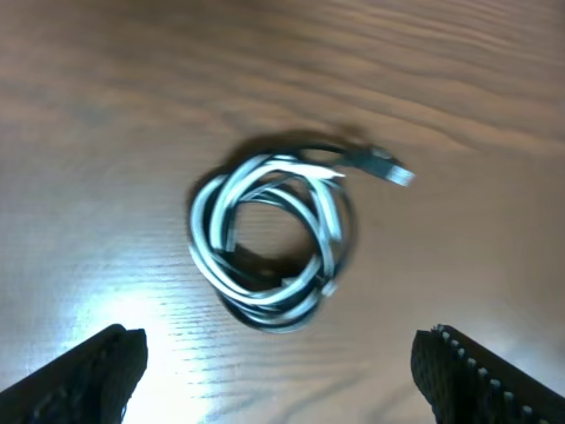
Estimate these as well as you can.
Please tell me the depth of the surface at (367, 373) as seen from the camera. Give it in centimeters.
30.6
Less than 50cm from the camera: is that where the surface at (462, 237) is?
yes
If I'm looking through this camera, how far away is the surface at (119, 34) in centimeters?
20.0
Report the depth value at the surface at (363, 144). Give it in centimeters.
26.6
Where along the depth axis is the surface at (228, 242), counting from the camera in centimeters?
22.9
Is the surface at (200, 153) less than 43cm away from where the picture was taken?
yes
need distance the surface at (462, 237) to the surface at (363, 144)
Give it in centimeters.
12.6
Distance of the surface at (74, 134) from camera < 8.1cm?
no
